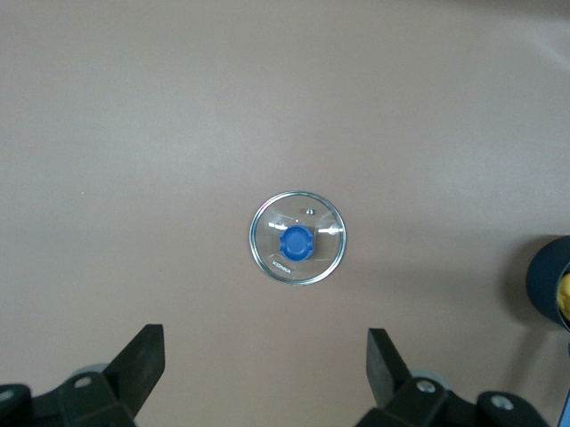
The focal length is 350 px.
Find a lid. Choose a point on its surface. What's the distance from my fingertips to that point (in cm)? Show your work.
Where the fingertips would meet: at (266, 347), depth ≈ 16.4 cm
Lid: at (297, 239), depth ≈ 57.0 cm
Ahead = object depth - fingertip depth = 57.0 - 16.4 = 40.6 cm
Right of the fingertips ≈ 2.6 cm
Down from the fingertips ≈ -2.5 cm
Total distance = √(ahead² + right² + down²) = √(40.6² + 2.6² + (-2.5)²) = 40.8 cm
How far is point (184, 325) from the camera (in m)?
0.658
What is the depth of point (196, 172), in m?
0.630
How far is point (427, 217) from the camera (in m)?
0.615
